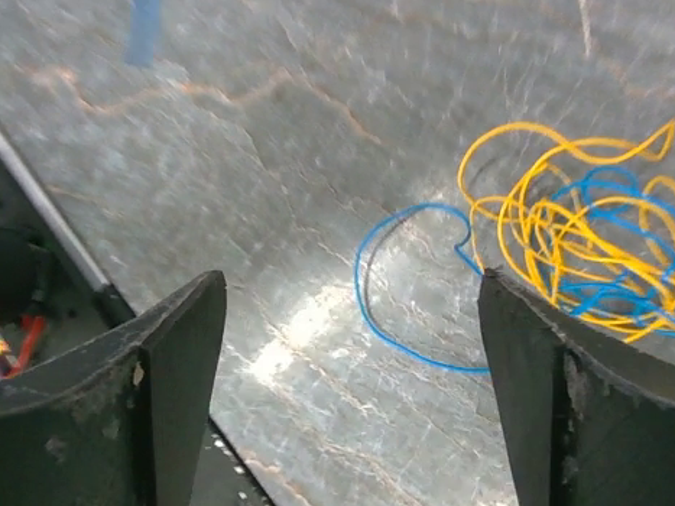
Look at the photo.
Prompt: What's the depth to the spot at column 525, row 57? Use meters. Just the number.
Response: 0.289

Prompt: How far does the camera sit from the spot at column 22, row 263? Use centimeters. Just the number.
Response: 35.1

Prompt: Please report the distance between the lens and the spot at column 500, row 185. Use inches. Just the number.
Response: 11.5

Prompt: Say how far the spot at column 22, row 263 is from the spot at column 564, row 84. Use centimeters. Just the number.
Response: 33.1

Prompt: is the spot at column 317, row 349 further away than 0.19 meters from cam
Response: yes

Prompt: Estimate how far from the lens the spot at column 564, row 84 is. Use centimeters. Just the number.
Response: 28.2

